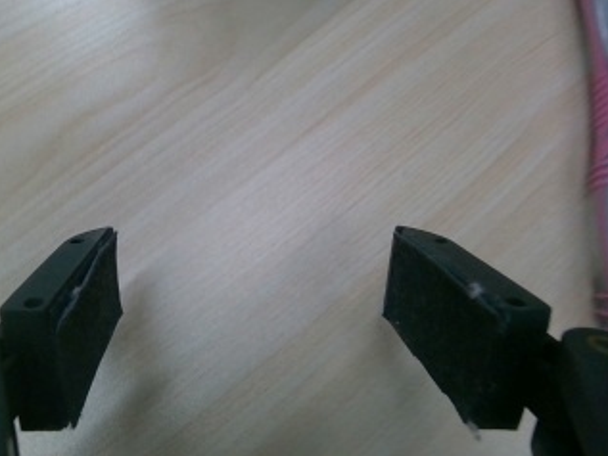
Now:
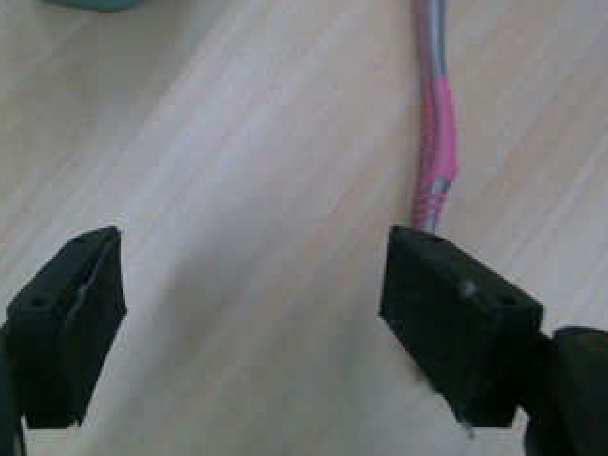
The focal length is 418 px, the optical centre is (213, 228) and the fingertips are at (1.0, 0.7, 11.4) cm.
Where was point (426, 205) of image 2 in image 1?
out of view
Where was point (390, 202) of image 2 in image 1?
[554, 172]
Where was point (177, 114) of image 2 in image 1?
[321, 54]
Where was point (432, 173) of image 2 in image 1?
out of view
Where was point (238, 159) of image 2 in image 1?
[383, 104]
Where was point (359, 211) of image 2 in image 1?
[518, 175]
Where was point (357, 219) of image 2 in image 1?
[516, 182]
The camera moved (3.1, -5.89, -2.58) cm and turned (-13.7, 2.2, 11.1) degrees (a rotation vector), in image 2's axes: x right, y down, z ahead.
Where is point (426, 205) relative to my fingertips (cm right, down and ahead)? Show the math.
In image 1: out of view, so can't triangulate
Depth by eye ≈ 14.1 cm
Right of the camera = (x − centre x) × depth ÷ focal length = (426 − 213) × 14.1 ÷ 418 = 7.2 cm
Down from the camera = (y − centre y) × depth ÷ focal length = (205 − 228) × 14.1 ÷ 418 = -0.8 cm
From the fingertips = (right, down, depth) − fingertips = (7.2, -0.8, 14.1) − (1.0, 0.7, 11.4) = (6.2, -1.5, 2.7) cm
Would closing now pinch that exact spot? no
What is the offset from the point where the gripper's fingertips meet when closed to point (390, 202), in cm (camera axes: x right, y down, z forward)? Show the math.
In image 1: (554, 172)
Lens distortion: small
Corrected for the turn = (554, 172) rotated by (13.7, -2.2, -11.1) degrees = (527, 0)
Shift in y = 0 − 202 = -202 px
Pixels from centre = 0 − 228 = -228 px
Depth = (focal length × move down − pixels from centre × move ahead) ÷ shift = (418 × (-5.89) − (-228) × (-2.58)) ÷ (-202) = (-2462.02 − 588.24) ÷ (-202) = -3050.26 ÷ (-202) = 15.1 cm
Right of the camera = (x − centre x) × depth ÷ focal length = (390 − 213) × 15.1 ÷ 418 = 6.4 cm
Down from the camera = (y − centre y) × depth ÷ focal length = (202 − 228) × 15.1 ÷ 418 = -0.9 cm
From the fingertips = (right, down, depth) − fingertips = (6.4, -0.9, 15.1) − (1.0, 0.7, 11.4) = (5.4, -1.6, 3.7) cm
Would closing now pinch that exact spot? no
